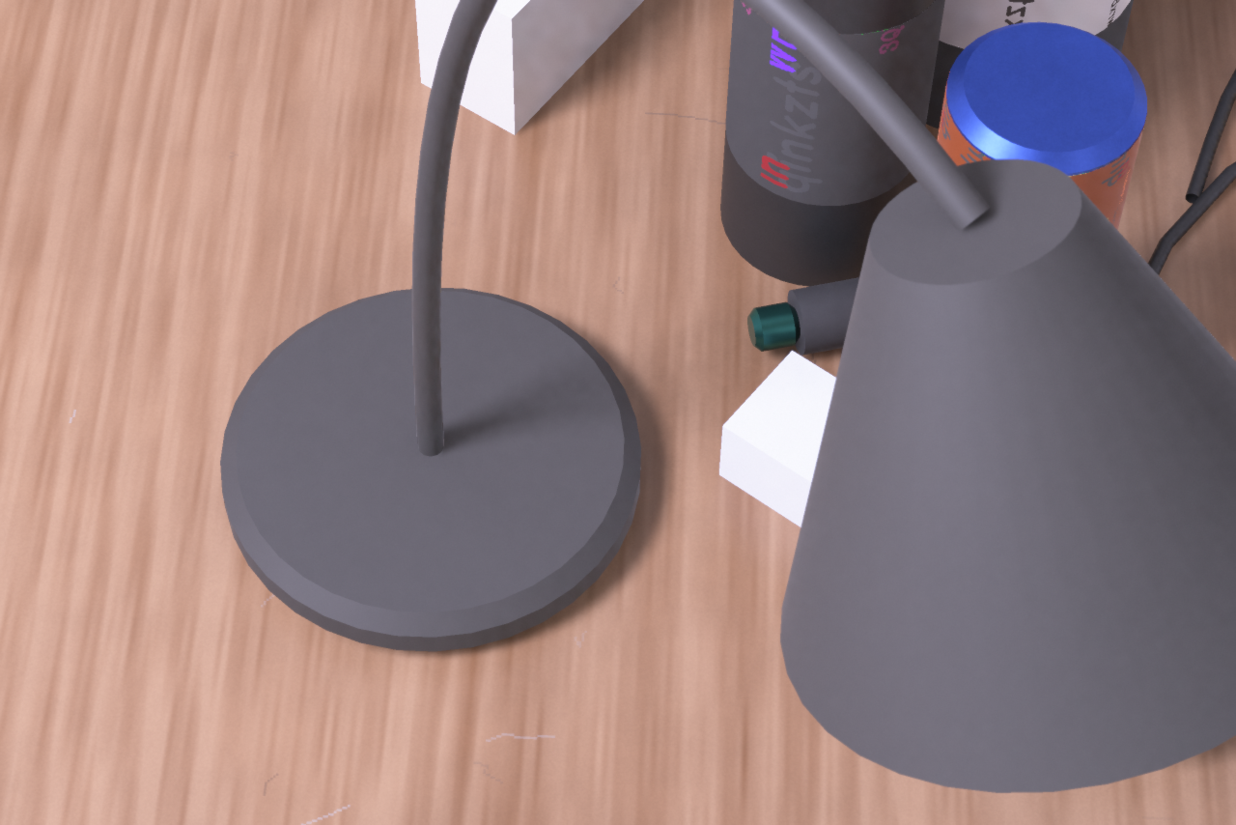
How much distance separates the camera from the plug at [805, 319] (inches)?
~32.8 inches.
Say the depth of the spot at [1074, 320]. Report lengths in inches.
~19.9 inches.
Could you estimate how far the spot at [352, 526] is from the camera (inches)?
~31.2 inches.
